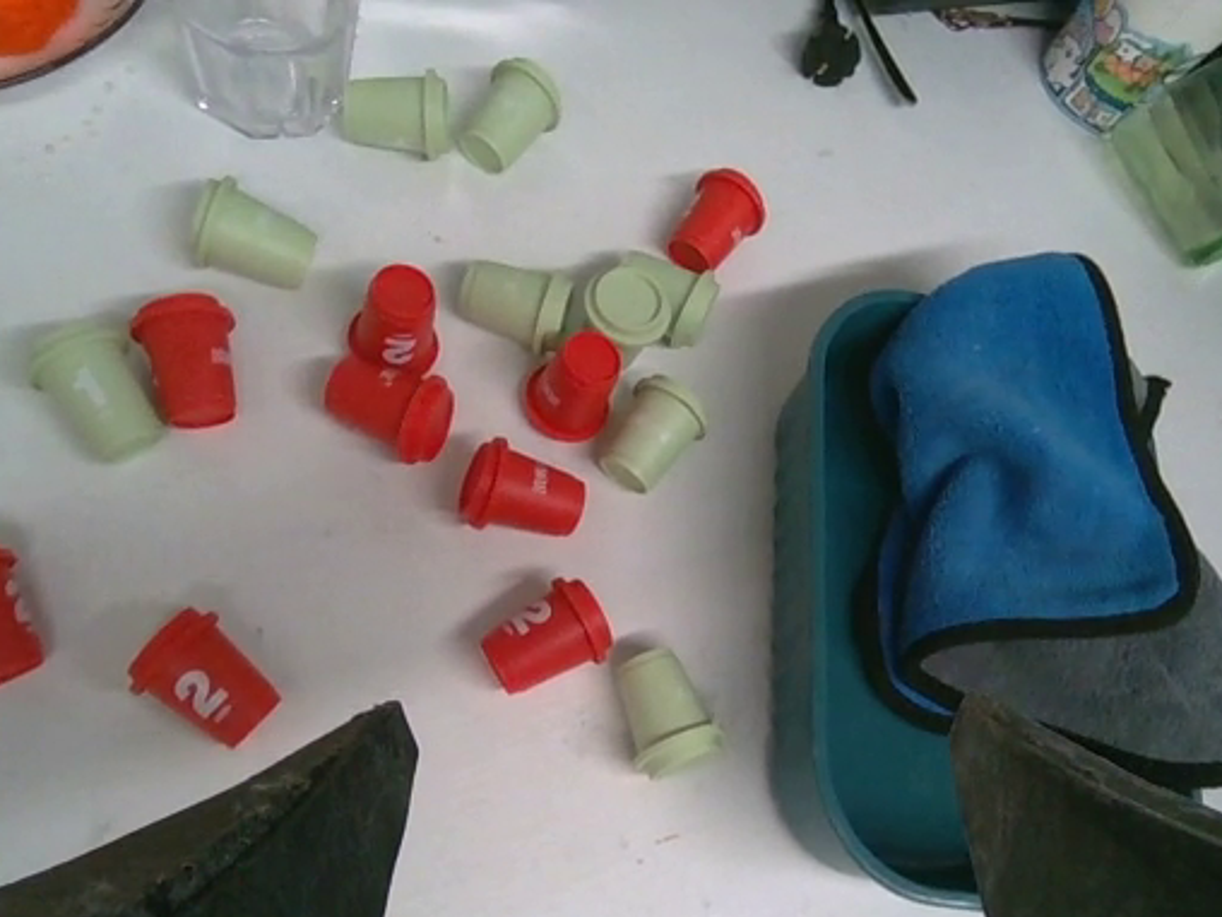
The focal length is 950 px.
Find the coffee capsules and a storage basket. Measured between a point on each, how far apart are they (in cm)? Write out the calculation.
Coffee capsules: pixel (520, 489), depth: about 35.8 cm
Storage basket: pixel (816, 699), depth: about 32.6 cm
Gap across the image: about 13.0 cm
Depth gap = 35.8 - 32.6 = 3.2 cm
Straight-line distance = sqrt(gap across the image^2 + depth gap^2) = sqrt(13.0^2 + 3.2^2) = 13.4 cm
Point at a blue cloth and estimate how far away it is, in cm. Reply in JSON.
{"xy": [1021, 456], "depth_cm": 37.0}
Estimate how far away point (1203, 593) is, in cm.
36.6
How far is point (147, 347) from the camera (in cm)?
34.2
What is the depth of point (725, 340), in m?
0.44
